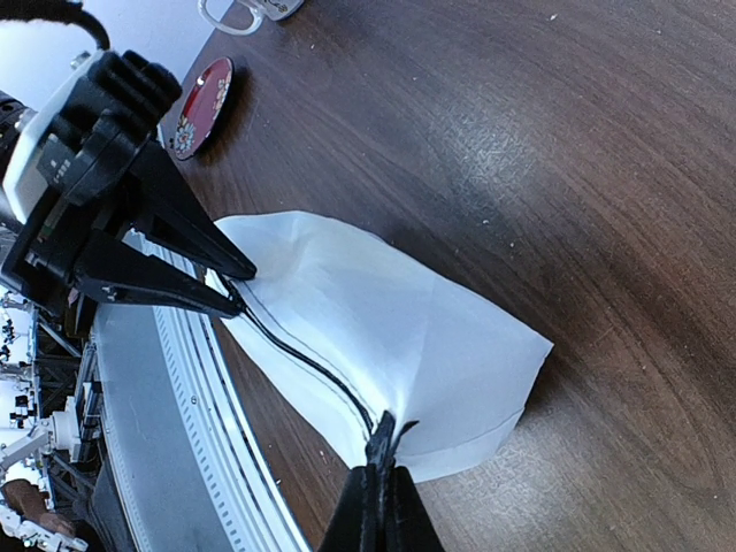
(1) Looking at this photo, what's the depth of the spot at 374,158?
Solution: 28.3 centimeters
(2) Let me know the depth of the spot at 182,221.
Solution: 15.4 centimeters
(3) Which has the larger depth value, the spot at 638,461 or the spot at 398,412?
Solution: the spot at 638,461
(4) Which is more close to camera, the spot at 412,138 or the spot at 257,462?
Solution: the spot at 412,138
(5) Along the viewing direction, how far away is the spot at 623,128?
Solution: 17.3 centimeters
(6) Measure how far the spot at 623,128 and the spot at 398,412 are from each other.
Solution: 19.0 centimeters
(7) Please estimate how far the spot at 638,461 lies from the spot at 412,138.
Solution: 24.5 centimeters
